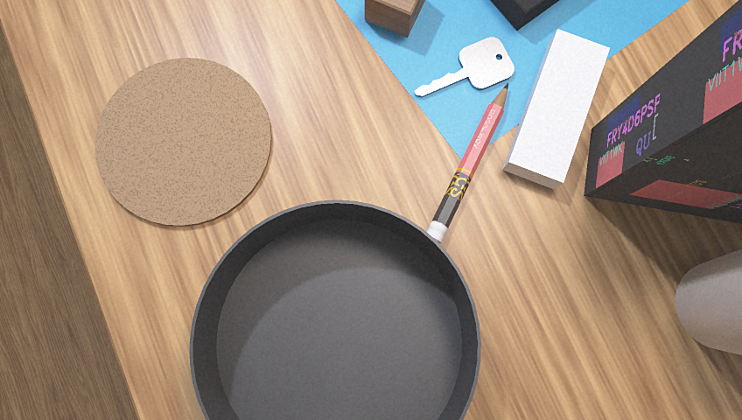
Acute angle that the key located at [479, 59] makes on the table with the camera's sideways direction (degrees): 24 deg
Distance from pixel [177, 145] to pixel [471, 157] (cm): 17 cm
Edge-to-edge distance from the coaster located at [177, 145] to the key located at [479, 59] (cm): 9 cm
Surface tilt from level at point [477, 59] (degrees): 0 deg
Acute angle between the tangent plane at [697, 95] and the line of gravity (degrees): 0 deg
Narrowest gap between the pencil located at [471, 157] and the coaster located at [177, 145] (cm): 10 cm
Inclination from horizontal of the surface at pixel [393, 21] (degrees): 90 deg
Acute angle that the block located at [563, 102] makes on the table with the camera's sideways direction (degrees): 68 deg
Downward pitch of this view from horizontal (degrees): 79 deg
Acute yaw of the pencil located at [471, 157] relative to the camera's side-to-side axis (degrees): 63 deg
